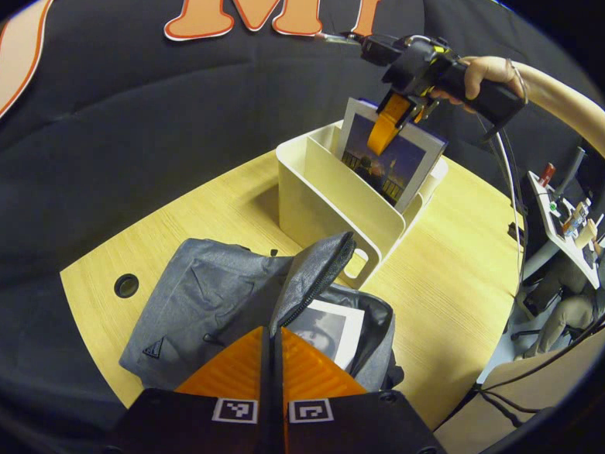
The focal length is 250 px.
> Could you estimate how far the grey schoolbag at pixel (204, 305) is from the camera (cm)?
34.5
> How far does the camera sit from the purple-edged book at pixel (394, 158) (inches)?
13.8
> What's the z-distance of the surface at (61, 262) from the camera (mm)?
334
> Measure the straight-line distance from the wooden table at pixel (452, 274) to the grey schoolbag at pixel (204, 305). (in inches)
19.7
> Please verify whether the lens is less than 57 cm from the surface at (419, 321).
yep
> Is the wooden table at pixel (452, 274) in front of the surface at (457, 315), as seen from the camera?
nope
